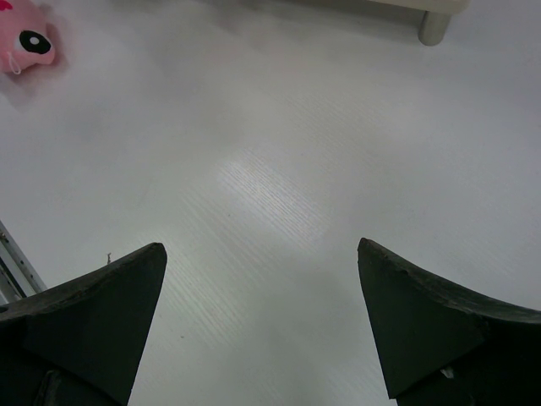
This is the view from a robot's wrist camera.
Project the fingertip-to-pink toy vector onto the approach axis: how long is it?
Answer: ~32.0 cm.
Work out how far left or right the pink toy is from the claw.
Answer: 28.8 cm to the left.
